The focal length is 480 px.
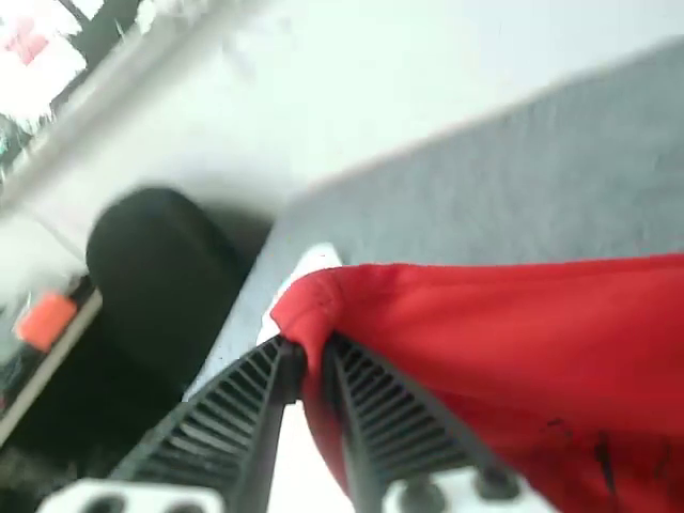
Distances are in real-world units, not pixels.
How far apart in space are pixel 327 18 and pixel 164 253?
0.38 metres

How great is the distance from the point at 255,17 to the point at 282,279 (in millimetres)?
282

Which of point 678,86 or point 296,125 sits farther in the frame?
point 296,125

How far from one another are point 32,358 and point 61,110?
1.730 feet

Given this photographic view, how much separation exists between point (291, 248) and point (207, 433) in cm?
49.8

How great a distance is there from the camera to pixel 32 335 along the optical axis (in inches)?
37.37

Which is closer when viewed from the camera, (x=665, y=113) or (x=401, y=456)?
(x=401, y=456)

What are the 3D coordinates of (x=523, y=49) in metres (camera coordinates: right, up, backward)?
(0.170, 0.193, -0.449)

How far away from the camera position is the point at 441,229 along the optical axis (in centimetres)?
42.8

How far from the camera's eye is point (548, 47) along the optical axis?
17.32 inches

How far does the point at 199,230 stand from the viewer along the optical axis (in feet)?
2.04

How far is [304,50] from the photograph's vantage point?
1.715 ft

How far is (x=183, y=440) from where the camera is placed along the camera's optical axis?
87mm

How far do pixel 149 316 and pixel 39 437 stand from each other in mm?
723

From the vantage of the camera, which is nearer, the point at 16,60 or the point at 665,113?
the point at 665,113

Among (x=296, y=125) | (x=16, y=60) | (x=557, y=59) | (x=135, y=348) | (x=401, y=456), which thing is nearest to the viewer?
(x=401, y=456)

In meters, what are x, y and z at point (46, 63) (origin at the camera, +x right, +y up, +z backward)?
(-0.422, 0.279, -0.693)

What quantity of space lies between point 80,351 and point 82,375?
3.57 inches

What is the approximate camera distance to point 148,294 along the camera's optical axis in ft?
2.47

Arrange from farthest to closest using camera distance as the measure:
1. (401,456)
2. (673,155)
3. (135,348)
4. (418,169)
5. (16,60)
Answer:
(135,348), (16,60), (418,169), (673,155), (401,456)

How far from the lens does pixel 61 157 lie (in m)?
0.81

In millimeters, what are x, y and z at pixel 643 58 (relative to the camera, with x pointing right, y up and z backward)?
(254, 167, -403)

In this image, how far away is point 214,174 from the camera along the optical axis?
733mm
